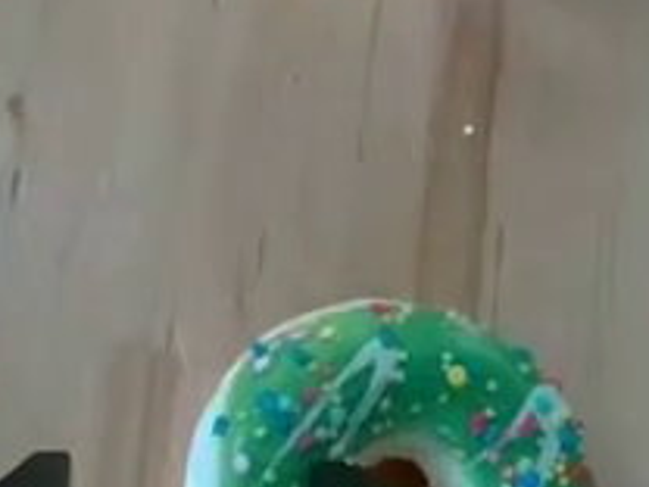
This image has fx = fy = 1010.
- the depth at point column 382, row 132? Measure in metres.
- 0.150m from the camera.
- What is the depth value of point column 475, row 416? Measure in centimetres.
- I'd estimate 11.8cm.
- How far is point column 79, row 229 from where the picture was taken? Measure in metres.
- I'd say 0.128m.
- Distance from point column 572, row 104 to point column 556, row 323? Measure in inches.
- Around 1.4in, point to point.
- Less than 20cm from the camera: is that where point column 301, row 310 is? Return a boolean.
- True
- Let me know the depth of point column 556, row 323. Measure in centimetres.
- Around 15.3cm.
